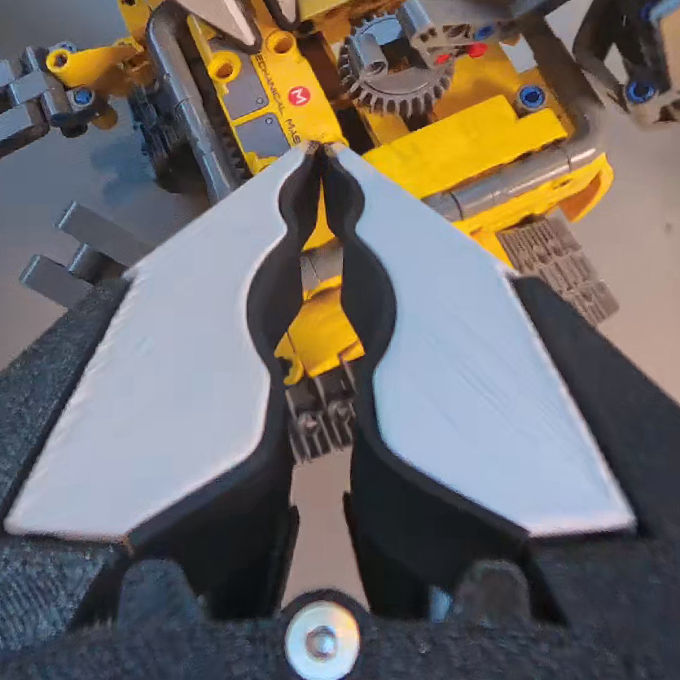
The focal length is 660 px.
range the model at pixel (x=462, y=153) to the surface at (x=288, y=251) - 6.6 centimeters.
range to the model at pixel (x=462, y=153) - 14.7 centimeters.
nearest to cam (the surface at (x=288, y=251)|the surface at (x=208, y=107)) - The surface at (x=288, y=251).
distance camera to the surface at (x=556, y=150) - 14.8 centimeters.
